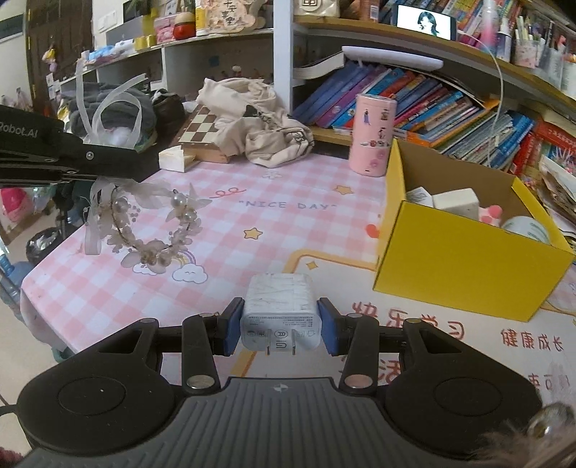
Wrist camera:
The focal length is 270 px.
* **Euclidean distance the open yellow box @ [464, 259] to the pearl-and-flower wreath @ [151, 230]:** 41.1 cm.
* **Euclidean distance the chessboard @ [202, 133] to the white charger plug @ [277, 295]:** 53.2 cm.
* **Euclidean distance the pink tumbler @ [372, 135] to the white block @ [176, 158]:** 40.2 cm.
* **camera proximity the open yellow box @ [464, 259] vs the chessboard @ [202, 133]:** The open yellow box.
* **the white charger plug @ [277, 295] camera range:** 13.0 cm.
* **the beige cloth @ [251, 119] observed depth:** 52.5 cm.
